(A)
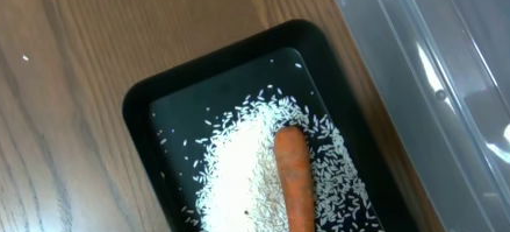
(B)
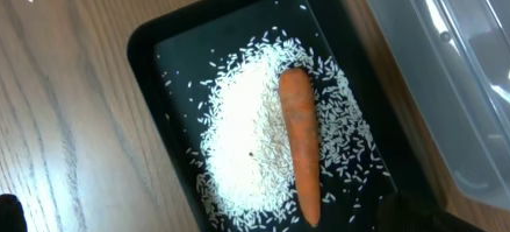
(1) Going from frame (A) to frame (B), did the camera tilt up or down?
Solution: down
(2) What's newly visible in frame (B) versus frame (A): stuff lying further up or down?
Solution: down
